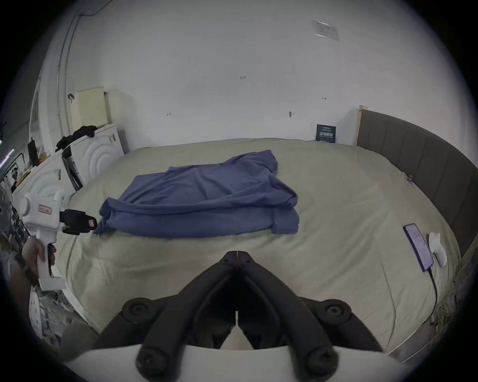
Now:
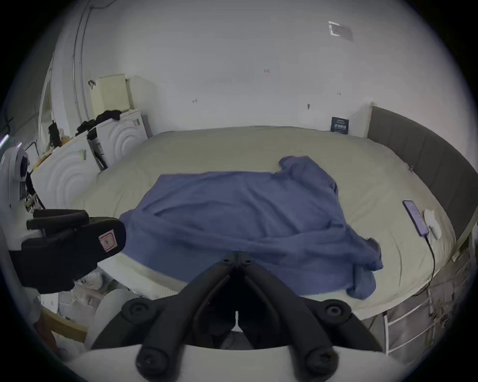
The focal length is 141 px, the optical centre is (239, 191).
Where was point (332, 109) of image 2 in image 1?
[317, 117]
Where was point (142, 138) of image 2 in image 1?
[118, 154]
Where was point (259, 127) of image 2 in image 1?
[235, 141]
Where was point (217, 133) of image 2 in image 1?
[188, 150]
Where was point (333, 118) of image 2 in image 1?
[318, 125]
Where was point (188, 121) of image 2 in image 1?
[163, 136]
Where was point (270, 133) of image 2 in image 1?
[245, 148]
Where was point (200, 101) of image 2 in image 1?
[174, 115]
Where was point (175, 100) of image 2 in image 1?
[150, 114]
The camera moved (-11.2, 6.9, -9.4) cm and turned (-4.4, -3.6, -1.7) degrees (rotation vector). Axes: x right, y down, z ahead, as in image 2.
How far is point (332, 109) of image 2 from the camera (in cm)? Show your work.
Match in image 1: (317, 117)
Lens distortion: too large to triangulate
Estimated depth ~ 88.2 cm
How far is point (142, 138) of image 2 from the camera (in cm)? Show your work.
Match in image 1: (118, 154)
Lens distortion: too large to triangulate
Estimated depth ~ 116.9 cm
